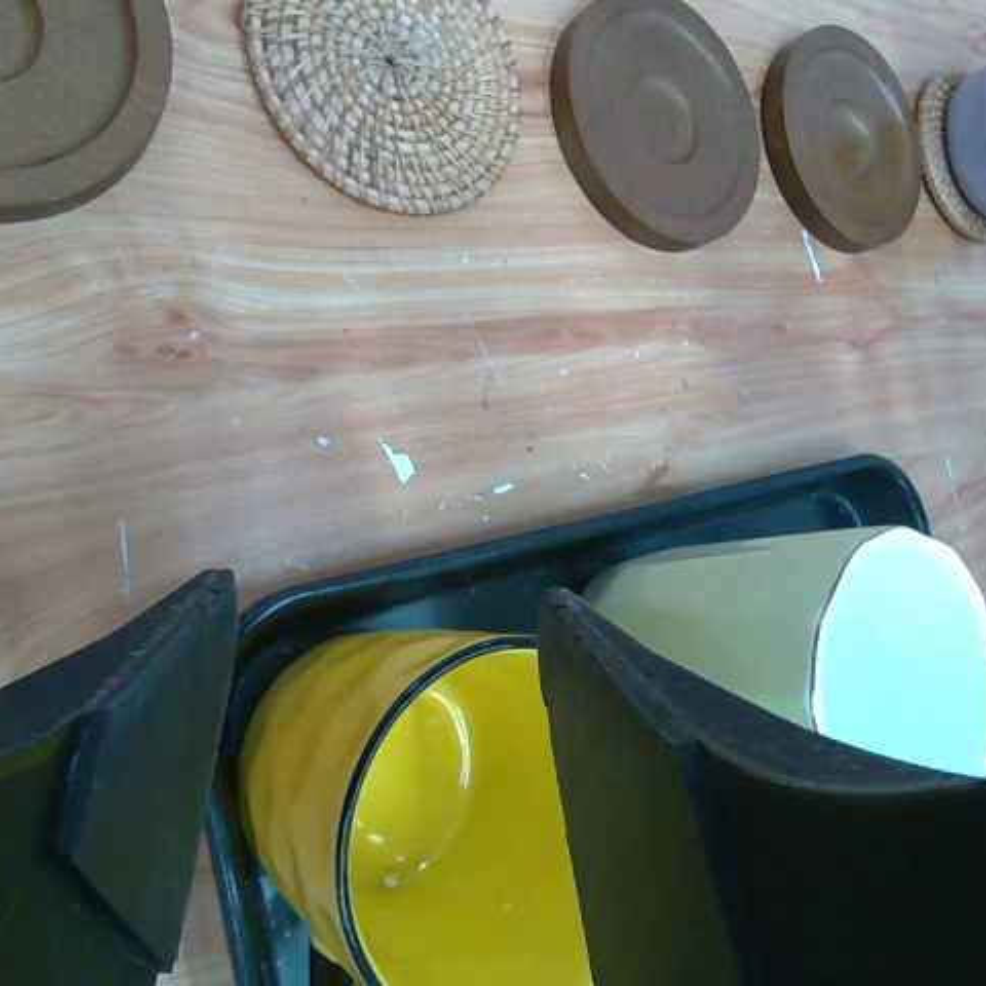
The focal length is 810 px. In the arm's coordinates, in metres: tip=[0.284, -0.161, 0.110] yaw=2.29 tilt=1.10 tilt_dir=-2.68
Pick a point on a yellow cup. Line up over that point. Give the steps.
Yellow cup: at (401, 791)
Going straight down, the gripper lands at: (257, 608)
Gap right in the image ≈ 0.053 m
Gap up in the image ≈ -0.053 m
Image right, in the arm's axes = (cos(yaw), sin(yaw)) = (cos(2.29), sin(2.29)) = (-0.659, 0.752)
Image up, in the arm's axes = (-sin(yaw), cos(yaw)) = (-0.752, -0.659)
Move = gap right * image right + gap up * image up = 0.053 * (-0.659, 0.752) + (-0.053) * (-0.752, -0.659) = (0.005, 0.075) m
Target = tip + move = (0.284, -0.161) + (0.005, 0.075) = (0.289, -0.086) m
Length of the move = sqrt(0.005^2 + 0.075^2) = 0.075 m
Already lined up (within 0.02 m)? 0.075 >= 0.02, so no
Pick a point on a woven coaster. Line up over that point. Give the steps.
Woven coaster: at (391, 93)
Going straight down, the gripper lands at: (257, 608)
Gap right in the image ≈ 0.040 m
Gap up in the image ≈ 0.176 m
Image right, in the arm's axes = (cos(yaw), sin(yaw)) = (cos(2.29), sin(2.29)) = (-0.659, 0.752)
Image up, in the arm's axes = (-sin(yaw), cos(yaw)) = (-0.752, -0.659)
Move = gap right * image right + gap up * image up = 0.040 * (-0.659, 0.752) + 0.176 * (-0.752, -0.659) = (-0.159, -0.086) m
Target = tip + move = (0.284, -0.161) + (-0.159, -0.086) = (0.125, -0.247) m
Length of the move = sqrt((-0.159)^2 + (-0.086)^2) = 0.181 m
Already lined up (within 0.02 m)? 0.181 >= 0.02, so no
